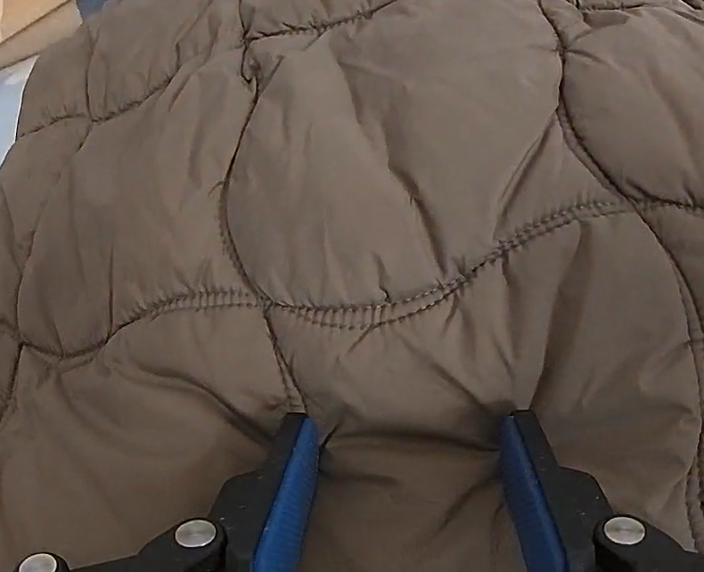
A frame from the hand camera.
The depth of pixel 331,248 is 0.129 metres.
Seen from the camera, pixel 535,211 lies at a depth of 0.123 metres.
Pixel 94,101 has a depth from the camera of 0.192 metres.
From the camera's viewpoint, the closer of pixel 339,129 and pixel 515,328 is pixel 515,328.
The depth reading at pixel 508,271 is 0.121 metres.
